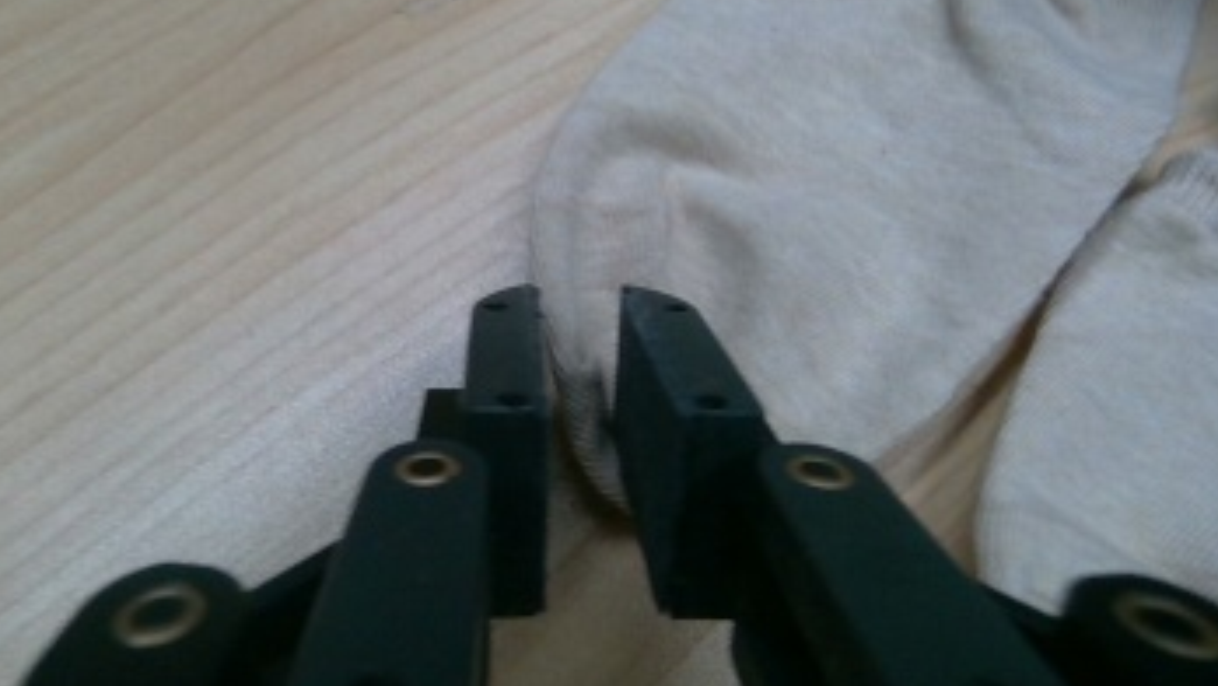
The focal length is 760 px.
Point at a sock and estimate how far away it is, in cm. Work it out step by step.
Pixel: (852, 145)
Endpoints: (535, 228), (1167, 125)
Size in the image = √((1167 - 535)² + (228 - 125)²) = 640 px
Physical size ≈ 10.7 cm
Depth = focal length · physical size / size in the image = 760 · 10.7 / 640 = 12.7 cm
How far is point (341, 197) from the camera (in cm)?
13.6
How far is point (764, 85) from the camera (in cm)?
13.4
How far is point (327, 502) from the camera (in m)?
0.112
